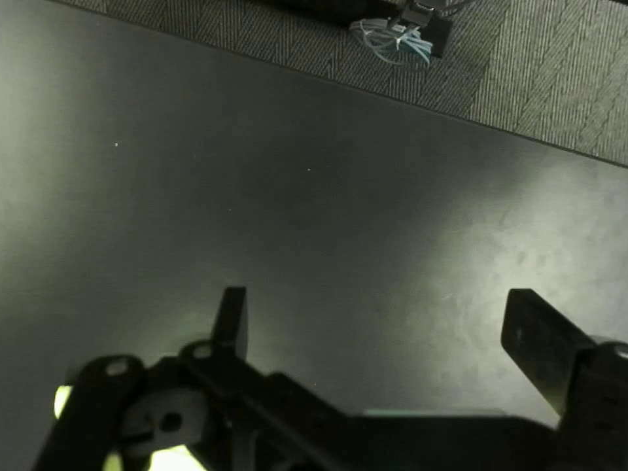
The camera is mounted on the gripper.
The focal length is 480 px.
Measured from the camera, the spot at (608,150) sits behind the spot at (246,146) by 0.768 meters.
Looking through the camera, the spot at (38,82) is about 0.356 meters away.
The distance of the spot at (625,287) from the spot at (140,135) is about 0.415 meters.
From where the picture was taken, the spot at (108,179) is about 0.378 meters away.
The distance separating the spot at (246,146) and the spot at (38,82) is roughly 0.166 meters.
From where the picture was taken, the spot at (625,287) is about 0.415 meters away.
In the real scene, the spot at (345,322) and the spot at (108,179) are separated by 0.230 meters, point to point.
